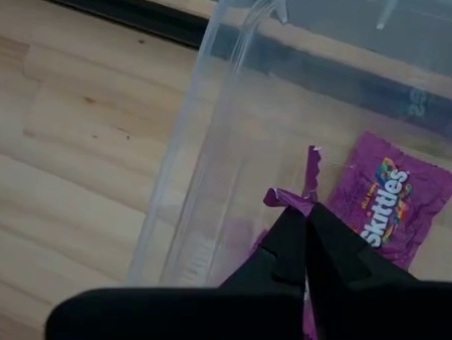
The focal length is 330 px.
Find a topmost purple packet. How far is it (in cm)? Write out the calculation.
Location: (394, 190)
Endpoints: (345, 171), (430, 223)
Size in the image = √((430 − 345)² + (223 − 171)²) = 100 px
Actual size ≈ 6.7 cm
Distance from the camera = focal length × actual size ÷ size in the image = 330 × 6.7 ÷ 100 = 22.1 cm
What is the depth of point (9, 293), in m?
0.257
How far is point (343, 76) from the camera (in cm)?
23.6
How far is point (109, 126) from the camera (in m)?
0.257
